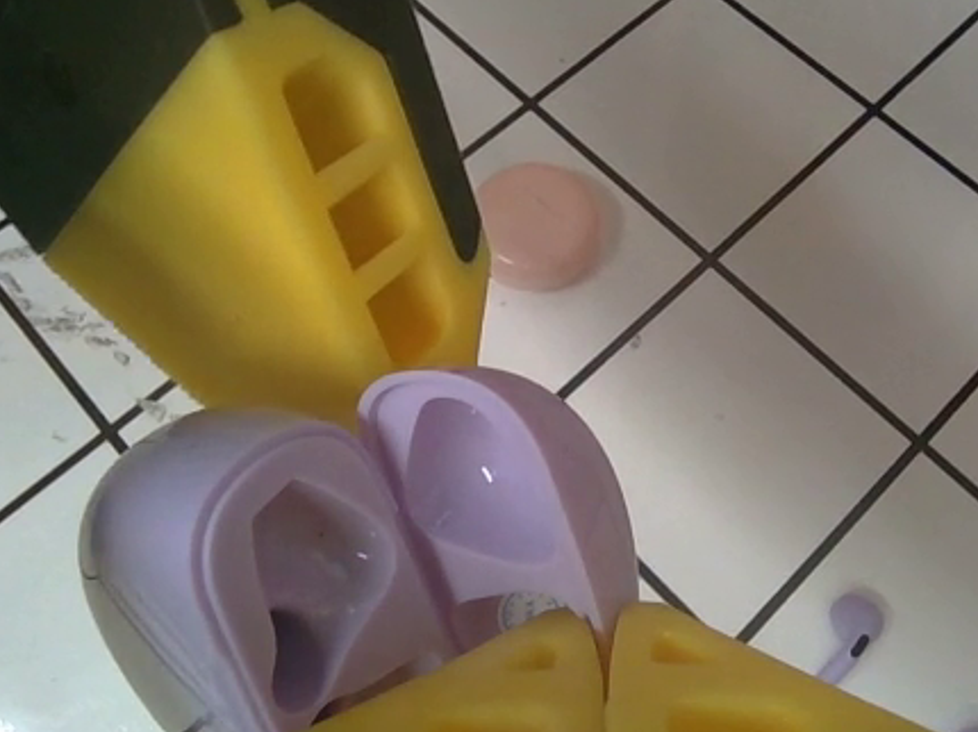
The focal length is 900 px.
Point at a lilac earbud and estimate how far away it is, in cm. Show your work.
Location: (856, 621)
Edge pixels: (847, 674), (860, 593)
Size in the image = sqrt((860 - 847)**2 + (674 - 593)**2) = 82 px
Real size ~ 2.5 cm
Depth = focal length * real size / size in the image = 900 * 2.5 / 82 = 27.4 cm
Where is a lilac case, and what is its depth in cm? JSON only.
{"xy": [285, 564], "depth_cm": 7.9}
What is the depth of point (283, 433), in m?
0.076
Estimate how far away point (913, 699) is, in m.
0.280
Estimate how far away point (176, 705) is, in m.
0.084
